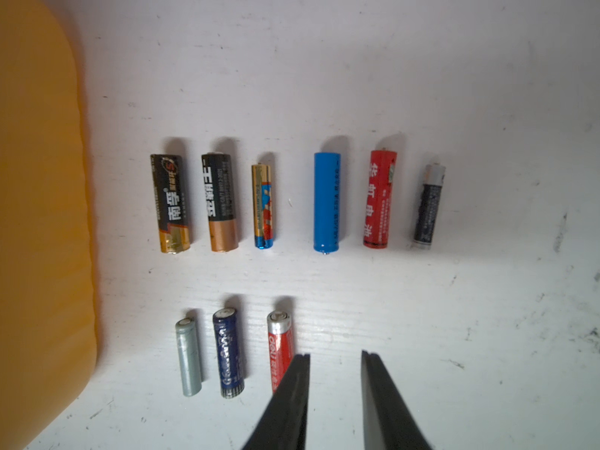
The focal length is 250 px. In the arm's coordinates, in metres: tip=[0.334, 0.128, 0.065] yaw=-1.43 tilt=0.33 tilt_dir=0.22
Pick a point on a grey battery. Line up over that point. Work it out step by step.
Grey battery: pixel (188, 347)
Where the gripper would land: (334, 302)
Gap right in the picture ≈ -0.084 m
Gap up in the picture ≈ -0.024 m
Picture right, in the arm's axes = (cos(yaw), sin(yaw)) = (cos(-1.43), sin(-1.43)) = (0.140, -0.990)
Picture up, in the arm's axes = (-sin(yaw), cos(yaw)) = (0.990, 0.140)
Move = gap right · picture right + gap up · picture up = -0.084 · (0.140, -0.990) + (-0.024) · (0.990, 0.140) = (-0.036, 0.080) m
Goal = tip + move = (0.334, 0.128) + (-0.036, 0.080) = (0.298, 0.208) m
Length of the move = √((-0.036)² + 0.080²) = 0.088 m
Lined up before moving (within 0.02 m)? 0.088 ≥ 0.02, so no
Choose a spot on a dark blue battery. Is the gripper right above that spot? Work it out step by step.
Dark blue battery: pixel (325, 160)
Where the gripper would land: (334, 302)
Gap right in the picture ≈ -0.005 m
Gap up in the picture ≈ 0.074 m
Picture right, in the arm's axes = (cos(yaw), sin(yaw)) = (cos(-1.43), sin(-1.43)) = (0.140, -0.990)
Picture up, in the arm's axes = (-sin(yaw), cos(yaw)) = (0.990, 0.140)
Move = gap right · picture right + gap up · picture up = -0.005 · (0.140, -0.990) + 0.074 · (0.990, 0.140) = (0.073, 0.015) m
Goal = tip + move = (0.334, 0.128) + (0.073, 0.015) = (0.407, 0.143) m
Length of the move = √(0.073² + 0.015²) = 0.075 m
Lined up (within 0.02 m)? 0.075 ≥ 0.02, so no
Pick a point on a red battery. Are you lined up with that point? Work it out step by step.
Red battery: pixel (383, 160)
Where the gripper would land: (334, 302)
Gap right in the picture ≈ 0.024 m
Gap up in the picture ≈ 0.074 m
Picture right, in the arm's axes = (cos(yaw), sin(yaw)) = (cos(-1.43), sin(-1.43)) = (0.140, -0.990)
Picture up, in the arm's axes = (-sin(yaw), cos(yaw)) = (0.990, 0.140)
Move = gap right · picture right + gap up · picture up = 0.024 · (0.140, -0.990) + 0.074 · (0.990, 0.140) = (0.077, -0.013) m
Goal = tip + move = (0.334, 0.128) + (0.077, -0.013) = (0.411, 0.115) m
Length of the move = √(0.077² + (-0.013)²) = 0.078 m
Lined up (within 0.02 m)? 0.078 ≥ 0.02, so no
